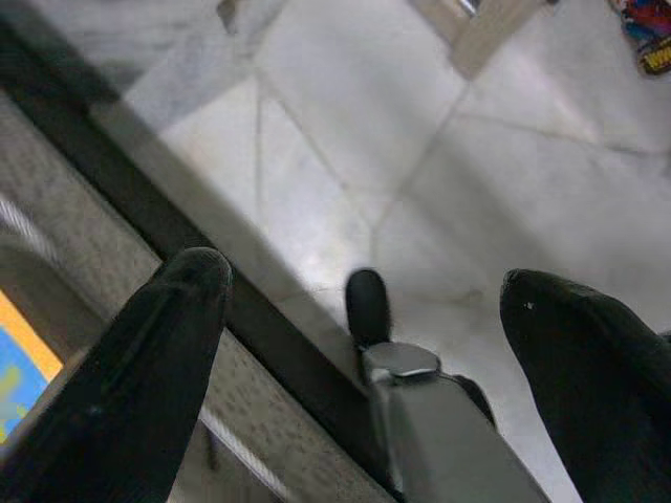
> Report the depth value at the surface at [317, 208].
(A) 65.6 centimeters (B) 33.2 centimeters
(A) 65.6 centimeters
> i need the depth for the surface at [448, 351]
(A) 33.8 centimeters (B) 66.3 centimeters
(B) 66.3 centimeters
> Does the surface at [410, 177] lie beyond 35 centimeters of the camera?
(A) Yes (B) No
(A) Yes
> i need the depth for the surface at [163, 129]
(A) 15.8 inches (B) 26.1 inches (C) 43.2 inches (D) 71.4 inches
(B) 26.1 inches
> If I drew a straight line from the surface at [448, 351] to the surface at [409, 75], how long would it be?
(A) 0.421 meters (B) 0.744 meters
(A) 0.421 meters
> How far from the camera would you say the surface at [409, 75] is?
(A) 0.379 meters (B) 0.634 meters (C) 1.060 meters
(B) 0.634 meters
